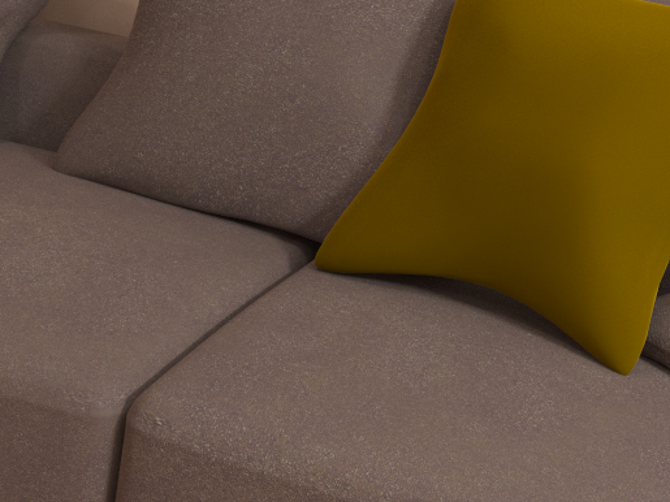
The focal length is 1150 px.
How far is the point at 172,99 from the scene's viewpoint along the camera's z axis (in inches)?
76.5

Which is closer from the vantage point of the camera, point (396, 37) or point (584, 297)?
point (584, 297)

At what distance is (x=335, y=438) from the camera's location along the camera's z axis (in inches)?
48.3

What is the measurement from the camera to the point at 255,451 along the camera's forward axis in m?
1.21

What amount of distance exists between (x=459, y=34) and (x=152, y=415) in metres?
0.83

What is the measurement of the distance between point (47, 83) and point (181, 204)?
19.8 inches

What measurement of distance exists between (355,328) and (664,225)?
43 cm

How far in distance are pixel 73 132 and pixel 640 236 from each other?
105 centimetres

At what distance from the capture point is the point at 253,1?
1.92 meters

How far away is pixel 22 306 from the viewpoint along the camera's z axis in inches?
55.2

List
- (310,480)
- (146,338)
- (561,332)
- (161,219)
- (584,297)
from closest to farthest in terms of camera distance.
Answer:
(310,480) < (146,338) < (584,297) < (561,332) < (161,219)

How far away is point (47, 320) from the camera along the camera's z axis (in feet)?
4.53

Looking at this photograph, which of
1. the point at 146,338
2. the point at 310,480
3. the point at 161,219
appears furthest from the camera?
the point at 161,219

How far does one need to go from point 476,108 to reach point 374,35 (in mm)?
309

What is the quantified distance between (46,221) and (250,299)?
0.32 m

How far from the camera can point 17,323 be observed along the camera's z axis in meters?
1.36

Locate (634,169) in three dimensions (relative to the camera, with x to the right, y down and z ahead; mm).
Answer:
(393, -107, 1506)

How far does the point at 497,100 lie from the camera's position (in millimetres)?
1620

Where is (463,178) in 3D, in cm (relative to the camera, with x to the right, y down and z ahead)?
(18, -10, 163)

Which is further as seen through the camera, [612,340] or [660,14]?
[660,14]

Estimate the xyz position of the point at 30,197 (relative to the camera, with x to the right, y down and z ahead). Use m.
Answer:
(-0.47, -0.08, 1.80)

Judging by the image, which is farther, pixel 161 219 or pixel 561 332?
pixel 161 219

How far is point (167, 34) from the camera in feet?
6.53
